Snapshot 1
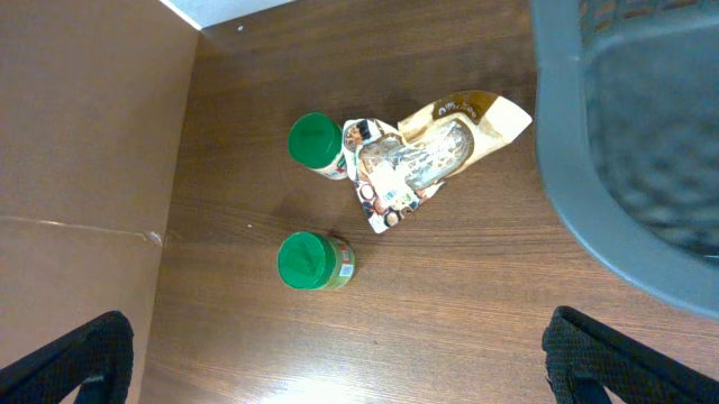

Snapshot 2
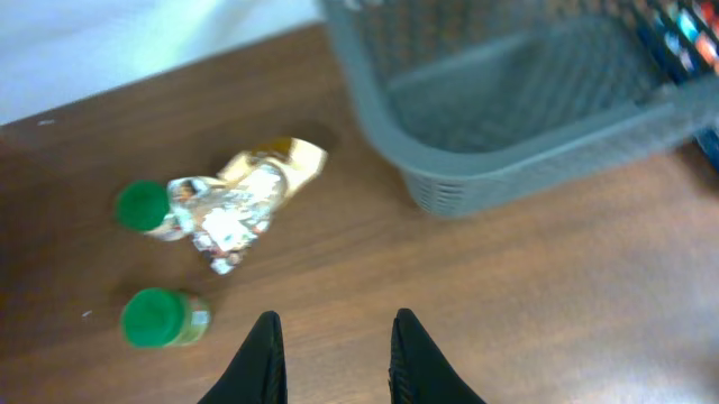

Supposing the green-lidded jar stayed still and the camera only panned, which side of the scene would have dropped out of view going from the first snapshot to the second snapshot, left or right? Left
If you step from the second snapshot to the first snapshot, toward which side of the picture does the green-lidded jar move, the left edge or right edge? Right edge
